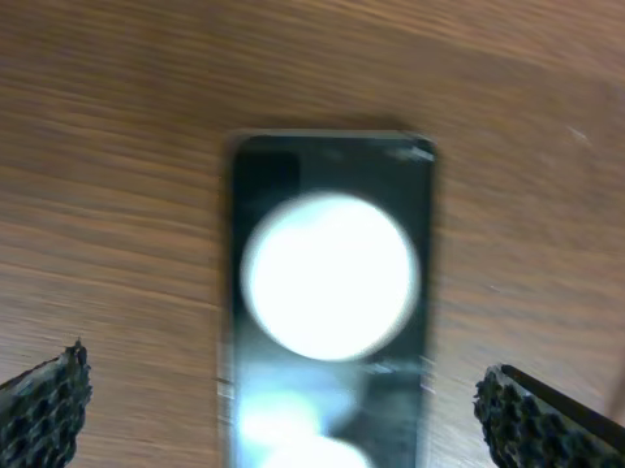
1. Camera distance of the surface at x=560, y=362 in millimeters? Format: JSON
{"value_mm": 171}
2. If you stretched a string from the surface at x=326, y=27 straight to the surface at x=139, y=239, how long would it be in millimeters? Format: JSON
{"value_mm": 98}
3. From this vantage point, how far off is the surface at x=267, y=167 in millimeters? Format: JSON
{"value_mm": 146}
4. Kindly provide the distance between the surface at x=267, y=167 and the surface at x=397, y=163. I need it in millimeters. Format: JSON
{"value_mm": 46}
